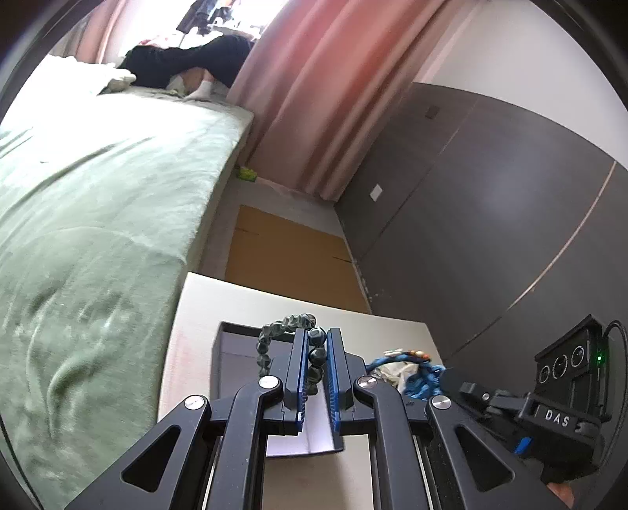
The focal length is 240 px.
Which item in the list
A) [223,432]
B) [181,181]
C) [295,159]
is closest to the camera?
[223,432]

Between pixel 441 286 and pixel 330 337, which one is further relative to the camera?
pixel 441 286

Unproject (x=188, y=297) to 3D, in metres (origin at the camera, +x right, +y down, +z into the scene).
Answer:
(-0.147, 0.029, 0.250)

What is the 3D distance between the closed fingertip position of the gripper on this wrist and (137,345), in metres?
0.19

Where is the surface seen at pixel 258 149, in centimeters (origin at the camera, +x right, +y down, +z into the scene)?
(-37.5, -79.7, 139.3)

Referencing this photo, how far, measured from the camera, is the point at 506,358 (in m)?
0.51

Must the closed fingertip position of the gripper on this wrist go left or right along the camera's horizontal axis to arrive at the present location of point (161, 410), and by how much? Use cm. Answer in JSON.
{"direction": "left", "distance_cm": 13.4}

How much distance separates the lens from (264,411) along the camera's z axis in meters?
0.07

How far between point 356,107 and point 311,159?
0.46m

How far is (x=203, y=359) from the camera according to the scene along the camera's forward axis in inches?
8.36

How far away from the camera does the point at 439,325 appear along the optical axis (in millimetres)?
774

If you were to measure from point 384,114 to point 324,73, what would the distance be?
0.48 metres

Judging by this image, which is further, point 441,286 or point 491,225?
point 441,286

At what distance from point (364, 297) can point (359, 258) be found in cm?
26.1

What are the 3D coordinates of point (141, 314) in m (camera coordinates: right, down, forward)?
(-0.185, 0.044, 0.206)

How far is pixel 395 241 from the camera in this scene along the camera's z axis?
3.635 ft

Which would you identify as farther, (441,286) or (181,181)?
(441,286)

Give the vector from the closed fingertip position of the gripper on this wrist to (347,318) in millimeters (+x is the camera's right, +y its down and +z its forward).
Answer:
(48, 35, 231)

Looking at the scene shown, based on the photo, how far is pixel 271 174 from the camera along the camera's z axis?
1.53 metres

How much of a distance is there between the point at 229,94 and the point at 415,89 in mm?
1180

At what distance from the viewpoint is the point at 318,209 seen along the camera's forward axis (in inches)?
64.93

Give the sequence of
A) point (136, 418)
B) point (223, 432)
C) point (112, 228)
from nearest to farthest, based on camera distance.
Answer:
point (223, 432) → point (136, 418) → point (112, 228)

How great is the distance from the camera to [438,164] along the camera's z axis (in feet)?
3.07

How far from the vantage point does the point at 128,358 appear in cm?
16.7

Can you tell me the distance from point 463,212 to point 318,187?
1084 mm

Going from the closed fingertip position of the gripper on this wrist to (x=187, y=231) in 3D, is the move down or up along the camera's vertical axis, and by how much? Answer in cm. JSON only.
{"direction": "up", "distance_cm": 9.8}

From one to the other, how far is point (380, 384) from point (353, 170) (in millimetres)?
1696
